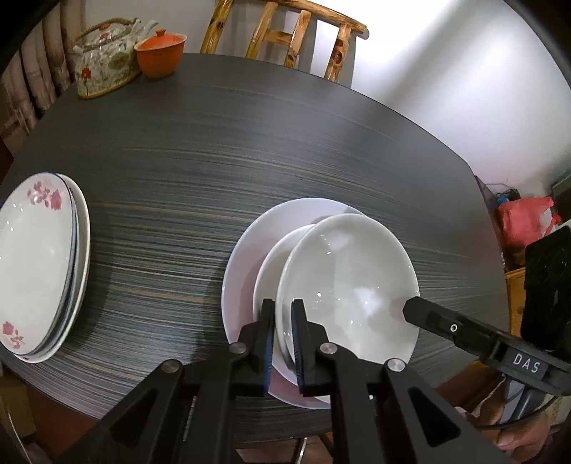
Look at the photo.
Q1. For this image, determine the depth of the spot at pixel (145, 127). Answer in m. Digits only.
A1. 0.201

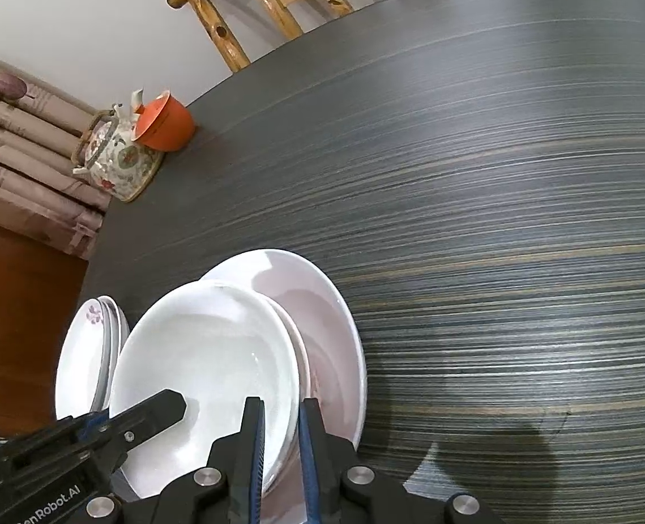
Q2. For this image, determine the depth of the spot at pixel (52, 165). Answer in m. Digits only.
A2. 0.706

